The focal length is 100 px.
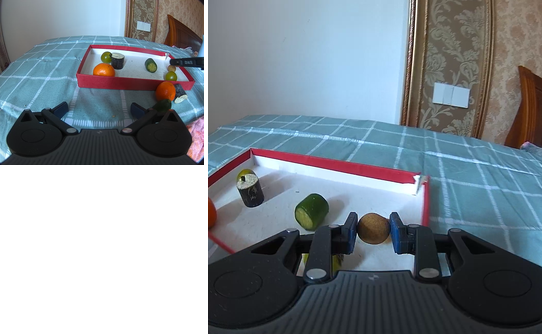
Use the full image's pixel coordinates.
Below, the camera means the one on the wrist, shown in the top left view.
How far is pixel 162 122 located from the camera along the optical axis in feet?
0.20

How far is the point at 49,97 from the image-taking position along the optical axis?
162mm

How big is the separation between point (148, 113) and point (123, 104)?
0.250 ft

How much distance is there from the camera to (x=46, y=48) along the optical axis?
0.40m

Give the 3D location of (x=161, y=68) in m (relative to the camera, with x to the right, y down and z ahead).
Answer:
(0.204, -0.040, 0.262)

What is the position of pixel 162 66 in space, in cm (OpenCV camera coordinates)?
(21.5, -4.8, 27.2)

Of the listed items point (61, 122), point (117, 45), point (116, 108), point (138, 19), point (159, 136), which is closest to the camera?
point (159, 136)

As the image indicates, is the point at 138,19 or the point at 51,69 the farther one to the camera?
the point at 138,19

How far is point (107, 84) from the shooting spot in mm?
176

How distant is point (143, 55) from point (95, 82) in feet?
0.77

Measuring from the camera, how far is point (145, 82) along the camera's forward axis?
0.16 m

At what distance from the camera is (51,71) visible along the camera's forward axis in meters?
0.24

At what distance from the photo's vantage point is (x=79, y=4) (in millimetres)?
592

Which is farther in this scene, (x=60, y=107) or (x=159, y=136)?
(x=60, y=107)

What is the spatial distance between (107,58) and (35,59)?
10.92 inches

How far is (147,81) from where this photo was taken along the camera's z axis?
0.525ft

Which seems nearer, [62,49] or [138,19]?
[62,49]

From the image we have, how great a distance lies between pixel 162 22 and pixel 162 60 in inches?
36.19

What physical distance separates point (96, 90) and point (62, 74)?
10.2 cm

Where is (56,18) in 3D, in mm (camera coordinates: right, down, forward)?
(-362, -525, 622)

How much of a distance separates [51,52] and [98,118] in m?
0.33

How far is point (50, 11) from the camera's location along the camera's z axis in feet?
1.85

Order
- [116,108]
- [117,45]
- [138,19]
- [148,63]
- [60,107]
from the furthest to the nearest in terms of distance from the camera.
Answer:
[138,19] → [117,45] → [148,63] → [116,108] → [60,107]
